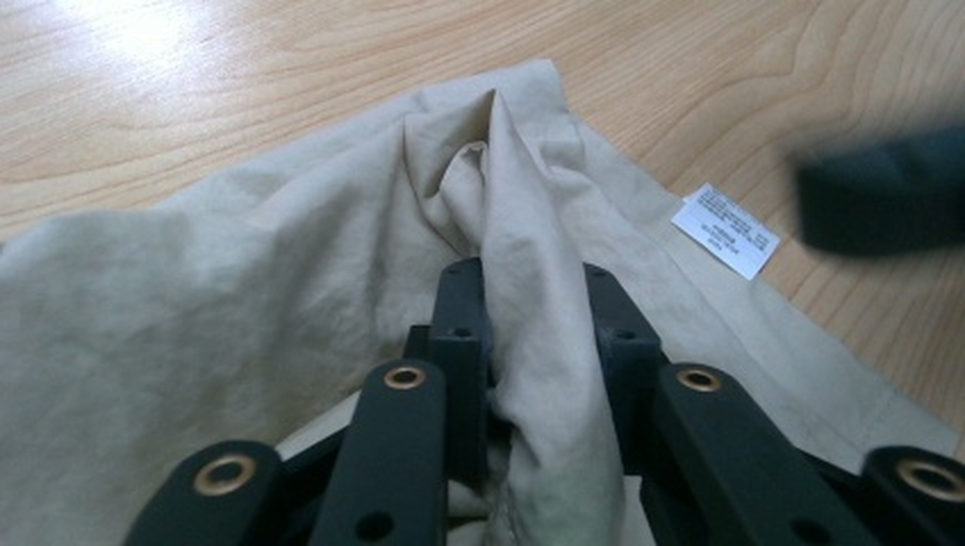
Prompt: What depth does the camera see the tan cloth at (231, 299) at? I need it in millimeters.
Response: The tan cloth at (231, 299) lies at roughly 86 millimeters from the camera.

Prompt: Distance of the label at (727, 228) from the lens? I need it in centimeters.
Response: The label at (727, 228) sits 14.3 centimeters from the camera.

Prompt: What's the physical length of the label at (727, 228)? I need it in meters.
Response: Along its longest axis, the label at (727, 228) measures 0.029 meters.

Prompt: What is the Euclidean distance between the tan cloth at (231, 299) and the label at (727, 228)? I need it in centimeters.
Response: The segment joining the tan cloth at (231, 299) and the label at (727, 228) has a length of 13.0 centimeters.

